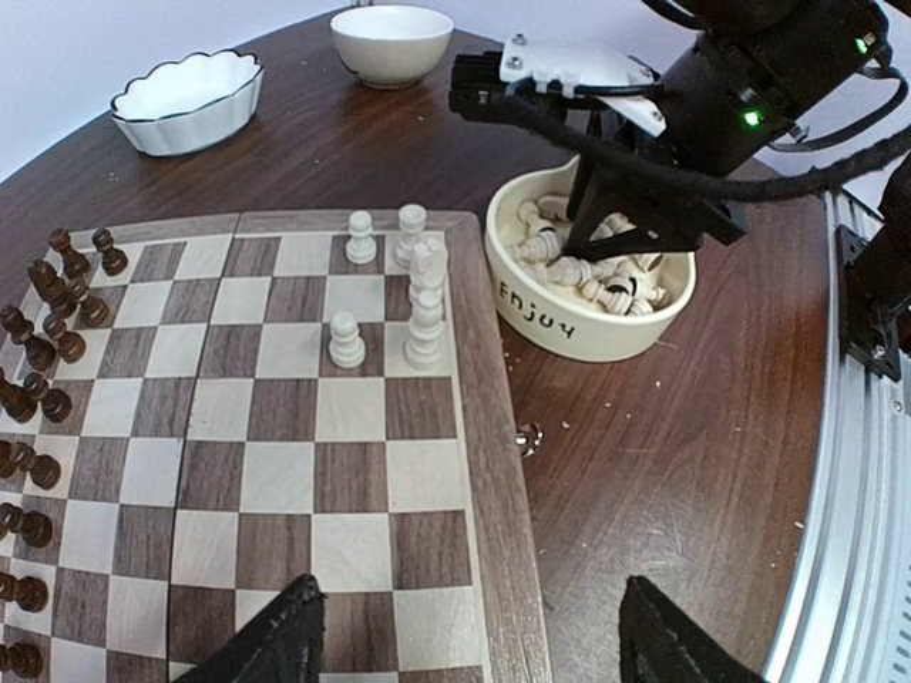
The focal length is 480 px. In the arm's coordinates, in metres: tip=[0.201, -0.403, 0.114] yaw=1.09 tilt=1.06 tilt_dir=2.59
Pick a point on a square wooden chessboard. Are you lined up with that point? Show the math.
Square wooden chessboard: at (235, 466)
Going straight down, the gripper lands at: (448, 627)
Offset right in the picture ≈ -0.090 m
Offset up in the picture ≈ 0.055 m
Picture right, in the arm's axes = (cos(yaw), sin(yaw)) = (cos(1.09), sin(1.09)) = (0.462, 0.887)
Picture up, in the arm's axes = (-sin(yaw), cos(yaw)) = (-0.887, 0.462)
Move = offset right × picture right + offset up × picture up = -0.090 × (0.462, 0.887) + 0.055 × (-0.887, 0.462) = (-0.090, -0.054) m
Goal = tip + move = (0.201, -0.403) + (-0.090, -0.054) = (0.111, -0.457) m
Length of the move = √((-0.090)² + (-0.054)²) = 0.105 m
Lined up (within 0.02 m)? 0.105 ≥ 0.02, so no
